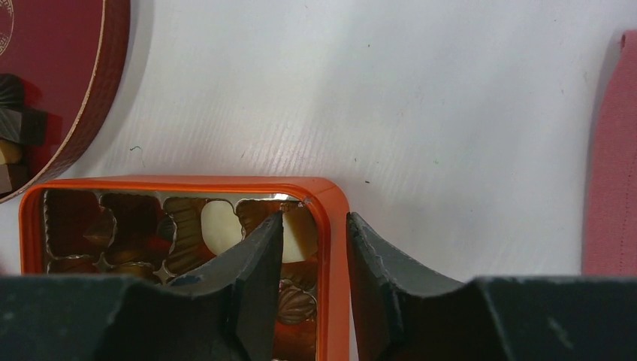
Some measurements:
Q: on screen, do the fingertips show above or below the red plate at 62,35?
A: Below
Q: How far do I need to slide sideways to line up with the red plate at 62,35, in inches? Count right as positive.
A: -7.3
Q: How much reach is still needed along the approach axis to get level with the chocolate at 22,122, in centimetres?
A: 10.0
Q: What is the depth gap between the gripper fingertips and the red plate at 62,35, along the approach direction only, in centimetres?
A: 15.2
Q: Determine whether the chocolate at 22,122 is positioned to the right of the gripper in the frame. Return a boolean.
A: False
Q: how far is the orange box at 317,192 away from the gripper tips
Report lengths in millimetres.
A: 14
